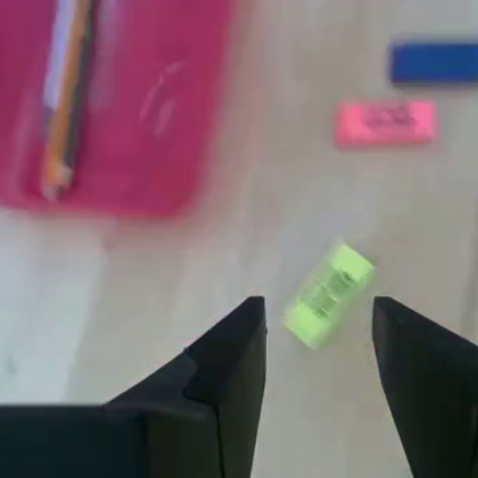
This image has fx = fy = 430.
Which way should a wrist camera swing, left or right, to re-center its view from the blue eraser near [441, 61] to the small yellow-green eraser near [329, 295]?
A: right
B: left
B: left
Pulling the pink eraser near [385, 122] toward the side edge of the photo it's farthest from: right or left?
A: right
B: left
B: left
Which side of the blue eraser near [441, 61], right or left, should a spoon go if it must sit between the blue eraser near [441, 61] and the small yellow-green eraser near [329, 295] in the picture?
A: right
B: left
B: left
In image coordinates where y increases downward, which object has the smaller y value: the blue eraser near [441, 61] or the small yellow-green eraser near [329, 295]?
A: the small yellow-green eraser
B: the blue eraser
B: the blue eraser
